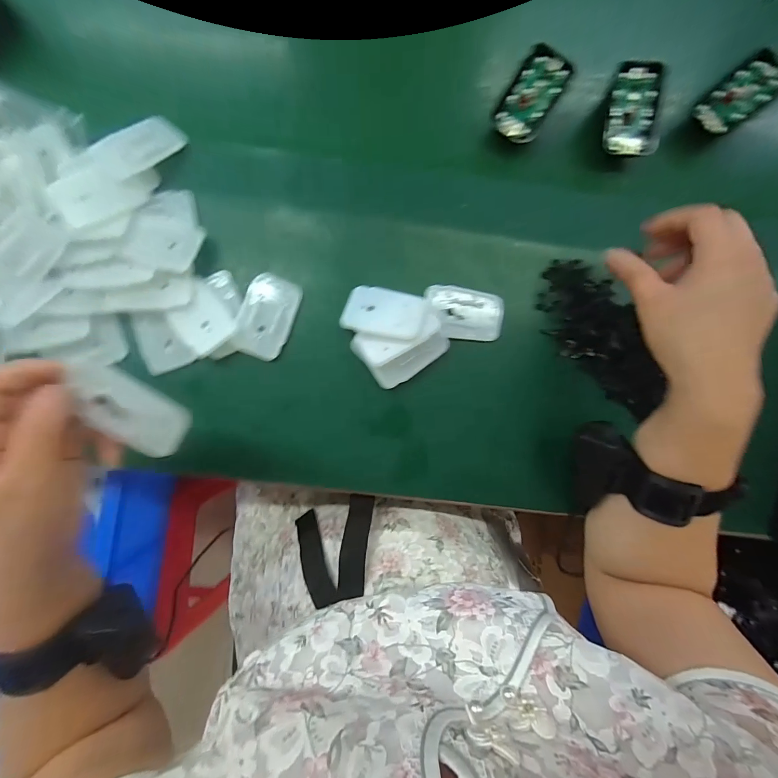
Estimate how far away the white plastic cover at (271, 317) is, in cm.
31.7
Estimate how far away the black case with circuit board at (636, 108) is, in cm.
31.8
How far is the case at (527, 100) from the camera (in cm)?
31.3
